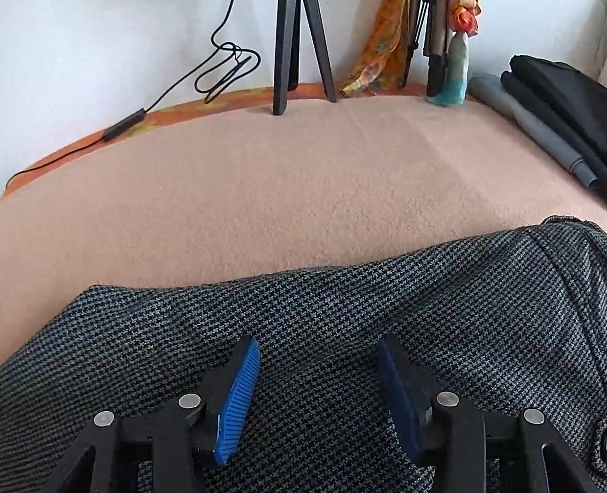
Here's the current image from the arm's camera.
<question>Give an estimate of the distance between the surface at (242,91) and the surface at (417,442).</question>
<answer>approx. 0.425 meters</answer>
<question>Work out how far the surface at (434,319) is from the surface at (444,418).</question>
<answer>approx. 0.052 meters</answer>
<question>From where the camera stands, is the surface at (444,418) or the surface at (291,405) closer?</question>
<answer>the surface at (444,418)</answer>
